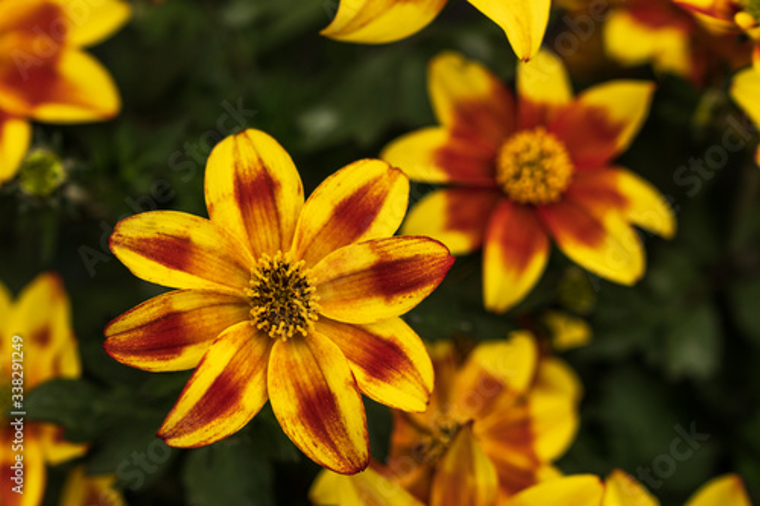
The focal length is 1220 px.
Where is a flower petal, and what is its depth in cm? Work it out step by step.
Location: (172, 328)
Opposite edges: (105, 350), (248, 306)
Apparent span = √((248 − 105)² + (350 − 306)²) = 150 px
Physical span ≈ 1.8 cm
Depth = focal length × physical span ÷ apparent span = 1220 × 1.8 ÷ 150 = 14.6 cm
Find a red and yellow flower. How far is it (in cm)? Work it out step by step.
Location: (281, 300)
Opposite edges: (111, 248), (421, 342)
Apparent span = √((421 − 111)² + (342 − 248)²) = 324 px
Physical span ≈ 3.9 cm
Depth = focal length × physical span ÷ apparent span = 1220 × 3.9 ÷ 324 = 14.7 cm
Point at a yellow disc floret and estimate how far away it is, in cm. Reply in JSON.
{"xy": [281, 297], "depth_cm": 14.7}
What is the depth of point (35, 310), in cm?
18.1
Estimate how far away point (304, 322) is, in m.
0.148
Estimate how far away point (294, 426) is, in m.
0.142
